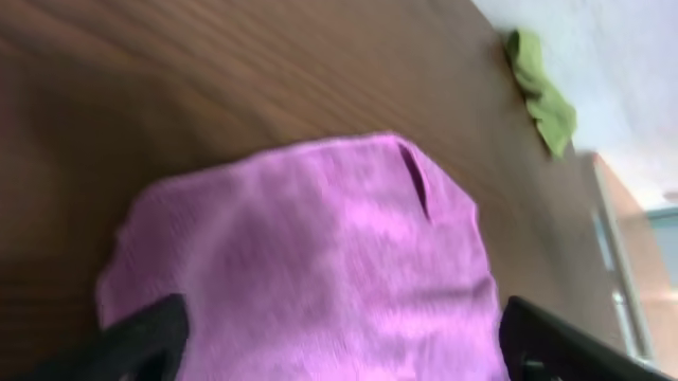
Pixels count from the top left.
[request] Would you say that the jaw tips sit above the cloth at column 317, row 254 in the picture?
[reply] no
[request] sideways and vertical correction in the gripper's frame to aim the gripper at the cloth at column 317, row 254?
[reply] 1.3 cm left, 4.4 cm down
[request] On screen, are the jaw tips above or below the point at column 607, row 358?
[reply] above
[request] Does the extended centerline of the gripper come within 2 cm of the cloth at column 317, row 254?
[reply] no
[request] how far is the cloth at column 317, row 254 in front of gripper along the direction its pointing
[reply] 8.6 cm
